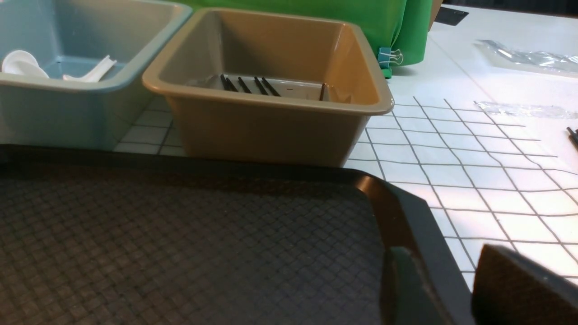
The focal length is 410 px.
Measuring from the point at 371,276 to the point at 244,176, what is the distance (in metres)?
0.16

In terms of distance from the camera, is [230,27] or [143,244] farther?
[230,27]

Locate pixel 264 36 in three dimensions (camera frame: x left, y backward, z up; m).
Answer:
(0.047, -0.597, 0.195)

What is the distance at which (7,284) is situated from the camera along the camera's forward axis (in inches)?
10.69

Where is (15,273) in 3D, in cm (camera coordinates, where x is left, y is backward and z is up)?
(19.2, -27.9, -7.0)

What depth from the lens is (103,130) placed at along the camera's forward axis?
392 mm

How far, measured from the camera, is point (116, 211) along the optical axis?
1.115ft

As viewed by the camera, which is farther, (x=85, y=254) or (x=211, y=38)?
(x=211, y=38)

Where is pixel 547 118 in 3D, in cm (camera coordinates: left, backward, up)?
(-37.0, -60.8, 7.7)

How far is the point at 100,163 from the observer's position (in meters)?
0.39

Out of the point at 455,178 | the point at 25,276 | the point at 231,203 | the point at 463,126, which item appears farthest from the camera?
the point at 463,126

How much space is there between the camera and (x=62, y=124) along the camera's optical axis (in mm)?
377

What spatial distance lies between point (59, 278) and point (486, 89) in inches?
25.77

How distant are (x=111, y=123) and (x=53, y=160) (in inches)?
2.44

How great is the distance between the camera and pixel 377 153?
1.567ft

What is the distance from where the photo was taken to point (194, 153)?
0.42 m

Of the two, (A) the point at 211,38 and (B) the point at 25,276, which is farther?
(A) the point at 211,38

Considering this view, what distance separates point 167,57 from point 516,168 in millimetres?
407

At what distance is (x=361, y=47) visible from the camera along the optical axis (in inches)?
20.14

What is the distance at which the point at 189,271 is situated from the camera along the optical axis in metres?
0.30

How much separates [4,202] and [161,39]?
225 millimetres

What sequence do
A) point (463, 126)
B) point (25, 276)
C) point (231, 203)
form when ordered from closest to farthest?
point (25, 276)
point (231, 203)
point (463, 126)

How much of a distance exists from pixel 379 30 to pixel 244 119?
35.0cm
